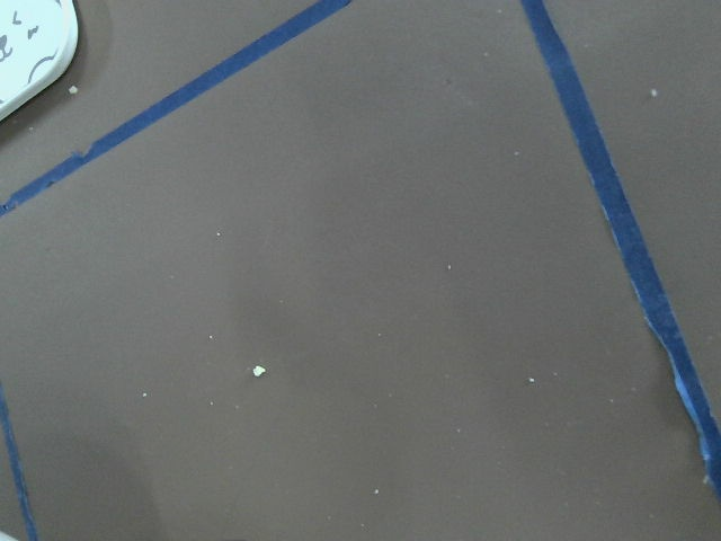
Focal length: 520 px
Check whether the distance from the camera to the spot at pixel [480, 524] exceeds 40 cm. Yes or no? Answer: no
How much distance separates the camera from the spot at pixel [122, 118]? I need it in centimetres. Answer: 31.3 cm
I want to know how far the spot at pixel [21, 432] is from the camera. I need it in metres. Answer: 0.347 m
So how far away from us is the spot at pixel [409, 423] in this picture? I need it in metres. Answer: 0.247 m
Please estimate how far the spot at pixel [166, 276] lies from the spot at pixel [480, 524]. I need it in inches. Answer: 8.3 in
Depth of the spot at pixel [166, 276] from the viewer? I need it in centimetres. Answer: 30.1 cm
